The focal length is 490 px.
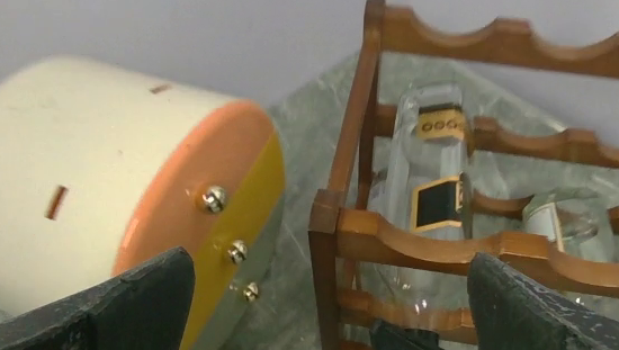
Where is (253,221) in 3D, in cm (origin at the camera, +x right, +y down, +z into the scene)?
(-4.9, 4.2, 44.6)

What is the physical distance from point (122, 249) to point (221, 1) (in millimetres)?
359

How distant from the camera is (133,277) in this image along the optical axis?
0.118 meters

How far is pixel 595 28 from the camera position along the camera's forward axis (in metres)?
0.593

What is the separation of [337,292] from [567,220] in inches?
11.02

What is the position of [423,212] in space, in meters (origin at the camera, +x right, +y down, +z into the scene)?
(0.086, 0.028, 0.357)

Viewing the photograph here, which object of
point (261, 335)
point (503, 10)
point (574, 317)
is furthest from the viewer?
point (503, 10)

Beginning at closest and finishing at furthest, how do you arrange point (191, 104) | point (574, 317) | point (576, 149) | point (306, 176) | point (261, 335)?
1. point (574, 317)
2. point (191, 104)
3. point (576, 149)
4. point (261, 335)
5. point (306, 176)

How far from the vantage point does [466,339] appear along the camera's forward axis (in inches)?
13.65

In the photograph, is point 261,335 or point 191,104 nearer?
point 191,104

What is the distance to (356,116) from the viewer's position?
0.339 m

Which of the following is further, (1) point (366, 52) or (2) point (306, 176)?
(2) point (306, 176)

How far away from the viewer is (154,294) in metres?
0.121

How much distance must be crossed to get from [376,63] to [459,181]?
0.115m

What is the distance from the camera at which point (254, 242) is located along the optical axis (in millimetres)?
461

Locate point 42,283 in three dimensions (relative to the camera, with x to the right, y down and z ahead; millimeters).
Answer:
(-172, 70, 323)

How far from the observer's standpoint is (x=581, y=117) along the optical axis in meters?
0.674

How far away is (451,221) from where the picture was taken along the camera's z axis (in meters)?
0.346

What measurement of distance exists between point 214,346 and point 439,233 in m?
0.246

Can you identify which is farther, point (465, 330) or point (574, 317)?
point (465, 330)

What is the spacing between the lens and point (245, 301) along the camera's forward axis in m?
0.471

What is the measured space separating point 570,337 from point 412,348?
250 millimetres

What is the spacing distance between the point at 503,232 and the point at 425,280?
92 millimetres
